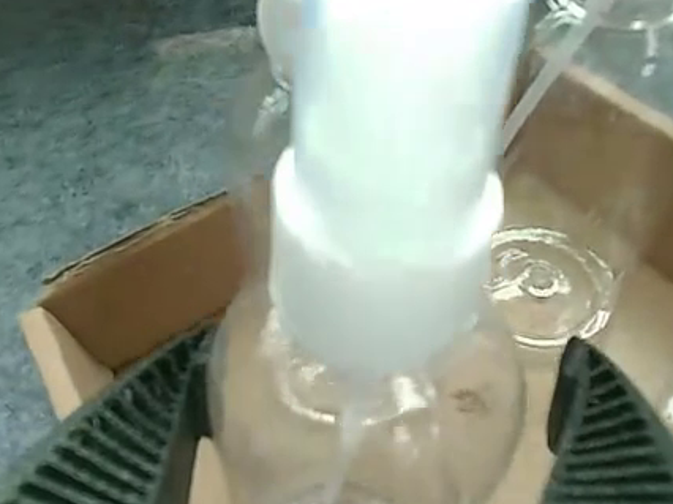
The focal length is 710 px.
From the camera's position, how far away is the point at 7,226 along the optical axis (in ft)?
0.734

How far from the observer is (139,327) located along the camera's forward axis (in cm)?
18.2

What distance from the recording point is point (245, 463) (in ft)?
0.317

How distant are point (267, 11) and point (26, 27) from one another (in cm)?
23.3

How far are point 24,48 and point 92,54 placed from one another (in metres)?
0.030

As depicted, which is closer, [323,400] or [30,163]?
[323,400]

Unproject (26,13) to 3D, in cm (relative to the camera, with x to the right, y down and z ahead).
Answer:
(-13.1, -10.0, 28.9)

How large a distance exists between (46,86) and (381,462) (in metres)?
0.226

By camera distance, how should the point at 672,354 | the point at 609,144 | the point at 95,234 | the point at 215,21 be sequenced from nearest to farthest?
the point at 609,144 < the point at 672,354 < the point at 95,234 < the point at 215,21

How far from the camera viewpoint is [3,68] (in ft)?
0.884

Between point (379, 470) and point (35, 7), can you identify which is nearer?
point (379, 470)

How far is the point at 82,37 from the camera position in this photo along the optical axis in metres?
0.278

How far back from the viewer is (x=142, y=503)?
0.274 feet

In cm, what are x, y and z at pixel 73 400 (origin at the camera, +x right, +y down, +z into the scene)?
(-5.3, 3.0, 14.2)

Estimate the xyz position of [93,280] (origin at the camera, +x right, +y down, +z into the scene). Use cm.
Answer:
(-5.6, 0.7, 16.3)

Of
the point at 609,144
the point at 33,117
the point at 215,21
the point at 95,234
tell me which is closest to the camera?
the point at 609,144

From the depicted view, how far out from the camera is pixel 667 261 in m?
0.196

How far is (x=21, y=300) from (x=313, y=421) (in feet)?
0.493

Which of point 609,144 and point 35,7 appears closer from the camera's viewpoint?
point 609,144

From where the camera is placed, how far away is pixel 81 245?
0.715ft

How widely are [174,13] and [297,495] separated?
0.780ft

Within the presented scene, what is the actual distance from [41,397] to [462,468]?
0.134 meters

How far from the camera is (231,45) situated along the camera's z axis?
10.65 inches
